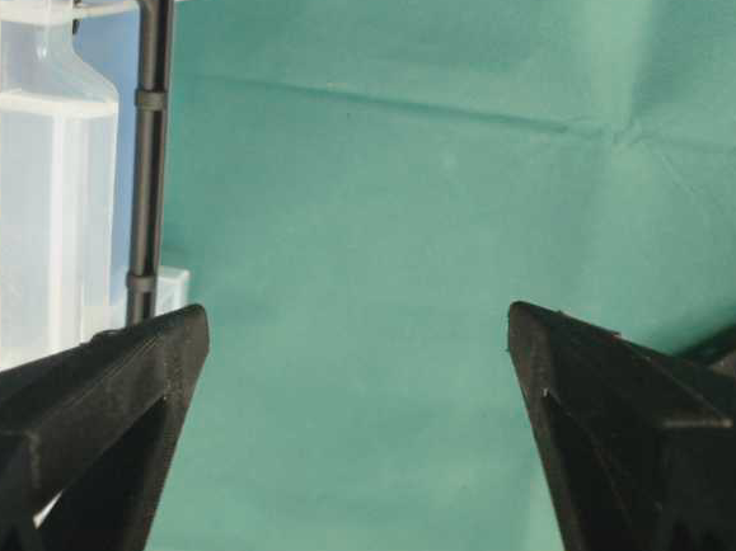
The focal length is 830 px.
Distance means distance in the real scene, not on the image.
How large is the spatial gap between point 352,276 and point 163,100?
0.143 meters

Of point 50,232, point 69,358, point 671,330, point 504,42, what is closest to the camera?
point 69,358

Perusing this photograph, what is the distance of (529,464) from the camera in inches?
15.63

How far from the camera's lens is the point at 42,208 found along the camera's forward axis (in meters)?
0.195

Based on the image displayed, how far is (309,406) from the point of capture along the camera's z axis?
1.295 feet

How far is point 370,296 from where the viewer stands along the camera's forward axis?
37.5 centimetres

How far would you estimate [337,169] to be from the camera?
1.175 ft

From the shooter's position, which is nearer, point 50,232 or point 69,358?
point 69,358

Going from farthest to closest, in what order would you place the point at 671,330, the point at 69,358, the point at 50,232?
the point at 671,330 > the point at 50,232 > the point at 69,358

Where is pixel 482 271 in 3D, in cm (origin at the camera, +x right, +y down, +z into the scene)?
(5.1, -0.2, 36.9)

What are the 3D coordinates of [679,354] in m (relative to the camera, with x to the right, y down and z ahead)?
(0.141, 0.036, 0.375)

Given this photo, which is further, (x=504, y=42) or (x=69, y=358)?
(x=504, y=42)

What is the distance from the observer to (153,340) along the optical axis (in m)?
0.129

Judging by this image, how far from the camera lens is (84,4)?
209 millimetres

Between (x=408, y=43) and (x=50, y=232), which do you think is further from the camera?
(x=408, y=43)

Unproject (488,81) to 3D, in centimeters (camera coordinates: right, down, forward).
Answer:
(5.0, -8.0, 34.3)

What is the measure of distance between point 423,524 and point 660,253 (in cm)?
17.5

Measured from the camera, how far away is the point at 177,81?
0.351 metres

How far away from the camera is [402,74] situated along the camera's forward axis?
0.344m

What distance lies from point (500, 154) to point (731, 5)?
0.347ft

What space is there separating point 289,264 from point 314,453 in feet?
0.319

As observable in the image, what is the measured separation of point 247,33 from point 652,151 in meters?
0.176

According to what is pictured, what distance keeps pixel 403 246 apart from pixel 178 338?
233mm
